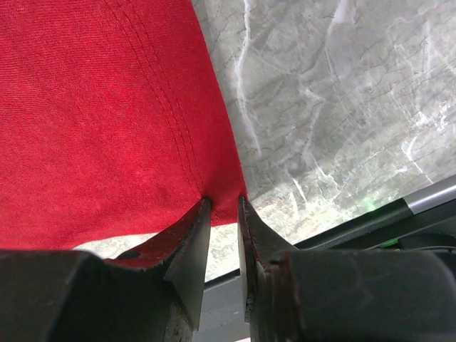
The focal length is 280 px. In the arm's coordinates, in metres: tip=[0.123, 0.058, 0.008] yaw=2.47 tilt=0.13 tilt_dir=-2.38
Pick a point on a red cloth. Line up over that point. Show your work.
Red cloth: pixel (116, 135)
Spot straight below the gripper: (223, 202)
Gap right in the image ≈ -0.044 m
Gap up in the image ≈ 0.046 m
Image right, in the arm's axes = (cos(yaw), sin(yaw)) = (cos(2.47), sin(2.47)) = (-0.783, 0.622)
Image up, in the arm's axes = (-sin(yaw), cos(yaw)) = (-0.622, -0.783)
Move = gap right × image right + gap up × image up = -0.044 × (-0.783, 0.622) + 0.046 × (-0.622, -0.783) = (0.006, -0.063) m
Target = tip + move = (0.123, 0.058) + (0.006, -0.063) = (0.129, -0.005) m
Length of the move = √(0.006² + (-0.063)²) = 0.063 m
Lined up to begin with (within 0.02 m)? 0.063 ≥ 0.02, so no
